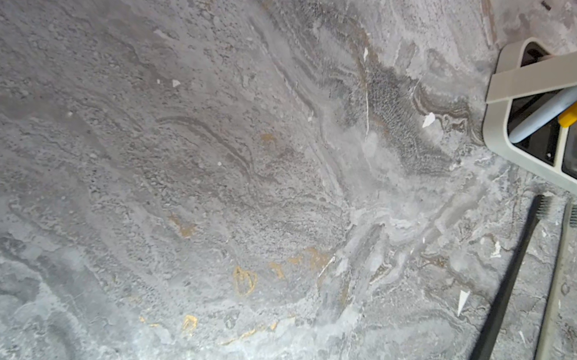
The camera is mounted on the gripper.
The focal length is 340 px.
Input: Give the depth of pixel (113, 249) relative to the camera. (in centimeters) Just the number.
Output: 17.3
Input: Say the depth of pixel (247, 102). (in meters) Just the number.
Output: 0.189
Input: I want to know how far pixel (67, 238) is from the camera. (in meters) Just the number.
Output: 0.168
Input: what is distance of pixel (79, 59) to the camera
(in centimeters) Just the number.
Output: 16.7
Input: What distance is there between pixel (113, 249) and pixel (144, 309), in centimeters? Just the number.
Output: 3.2
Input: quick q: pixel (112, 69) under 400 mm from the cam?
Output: yes
